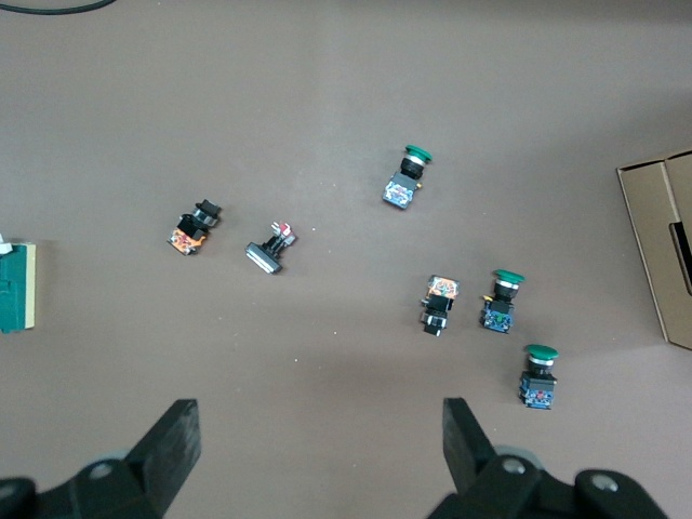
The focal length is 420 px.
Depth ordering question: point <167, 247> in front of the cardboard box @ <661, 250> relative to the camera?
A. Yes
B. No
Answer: B
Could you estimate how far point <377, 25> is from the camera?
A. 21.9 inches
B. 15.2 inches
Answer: A
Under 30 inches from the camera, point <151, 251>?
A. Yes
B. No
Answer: A
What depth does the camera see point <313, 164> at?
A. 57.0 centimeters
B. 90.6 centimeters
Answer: A
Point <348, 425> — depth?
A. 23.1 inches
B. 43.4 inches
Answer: A
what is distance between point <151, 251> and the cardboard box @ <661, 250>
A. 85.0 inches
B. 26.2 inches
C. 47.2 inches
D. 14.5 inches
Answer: B
